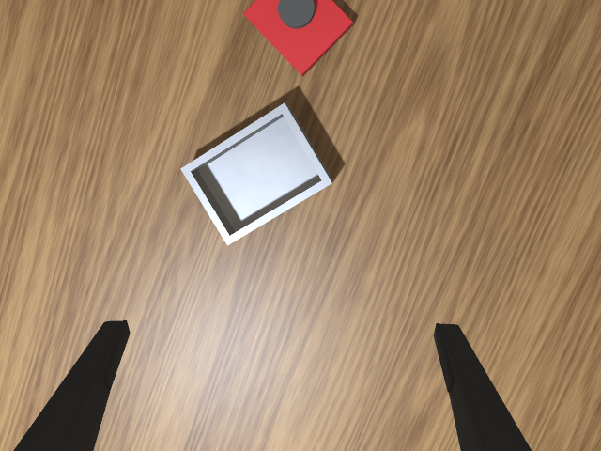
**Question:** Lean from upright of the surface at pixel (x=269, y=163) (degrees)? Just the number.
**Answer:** 90

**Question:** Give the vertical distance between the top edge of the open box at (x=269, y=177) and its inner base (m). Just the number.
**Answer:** 0.019

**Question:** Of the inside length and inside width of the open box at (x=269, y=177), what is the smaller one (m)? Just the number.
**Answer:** 0.057

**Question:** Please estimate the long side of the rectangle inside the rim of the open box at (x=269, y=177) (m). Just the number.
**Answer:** 0.082

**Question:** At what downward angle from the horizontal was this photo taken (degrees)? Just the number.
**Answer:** 80

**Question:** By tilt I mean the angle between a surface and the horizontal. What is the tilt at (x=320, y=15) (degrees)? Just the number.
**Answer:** 0

